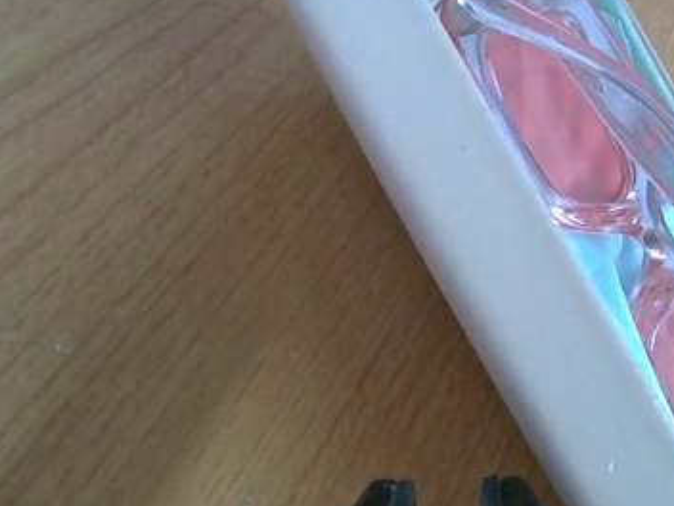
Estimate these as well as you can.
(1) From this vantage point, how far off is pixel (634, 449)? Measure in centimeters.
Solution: Approx. 6.8 centimeters.
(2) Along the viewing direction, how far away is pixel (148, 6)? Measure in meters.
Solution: Approx. 0.154 meters.
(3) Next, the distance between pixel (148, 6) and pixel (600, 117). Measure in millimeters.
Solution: Approx. 100 millimeters.
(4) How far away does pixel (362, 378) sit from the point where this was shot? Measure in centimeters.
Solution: Approx. 14.7 centimeters.
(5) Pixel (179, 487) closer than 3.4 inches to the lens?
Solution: No.
